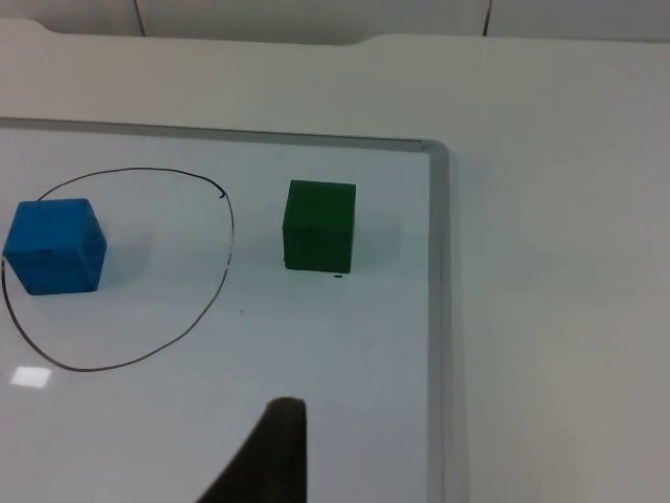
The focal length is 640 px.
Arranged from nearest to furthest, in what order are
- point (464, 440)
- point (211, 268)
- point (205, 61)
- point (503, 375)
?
point (464, 440), point (503, 375), point (211, 268), point (205, 61)

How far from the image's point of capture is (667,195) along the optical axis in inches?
21.58

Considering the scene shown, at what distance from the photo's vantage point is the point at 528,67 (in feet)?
2.24

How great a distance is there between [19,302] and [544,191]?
1.412 feet

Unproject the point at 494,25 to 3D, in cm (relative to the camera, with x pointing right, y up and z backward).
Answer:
(18.0, 27.3, -72.0)

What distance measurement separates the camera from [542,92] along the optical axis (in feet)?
2.14

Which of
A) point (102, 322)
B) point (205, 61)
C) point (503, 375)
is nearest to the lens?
point (503, 375)

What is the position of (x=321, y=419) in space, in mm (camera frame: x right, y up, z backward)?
(-8, -96, -408)

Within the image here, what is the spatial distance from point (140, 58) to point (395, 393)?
0.49 meters

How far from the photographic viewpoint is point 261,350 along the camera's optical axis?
1.453ft

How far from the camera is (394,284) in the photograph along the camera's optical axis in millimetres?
481

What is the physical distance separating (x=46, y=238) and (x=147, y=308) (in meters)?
0.08

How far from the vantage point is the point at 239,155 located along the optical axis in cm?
58.5

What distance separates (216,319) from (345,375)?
4.13 inches

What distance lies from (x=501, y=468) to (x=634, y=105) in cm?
42.4

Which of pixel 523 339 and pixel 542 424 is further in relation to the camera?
pixel 523 339

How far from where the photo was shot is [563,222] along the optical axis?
1.730ft

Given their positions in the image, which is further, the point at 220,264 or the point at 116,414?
the point at 220,264

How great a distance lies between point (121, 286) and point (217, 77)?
291 millimetres

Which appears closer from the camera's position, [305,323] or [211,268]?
[305,323]

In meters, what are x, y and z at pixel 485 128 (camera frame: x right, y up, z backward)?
(0.145, 0.135, -0.612)

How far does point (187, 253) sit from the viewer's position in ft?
1.65

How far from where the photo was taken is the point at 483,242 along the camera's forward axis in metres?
0.51
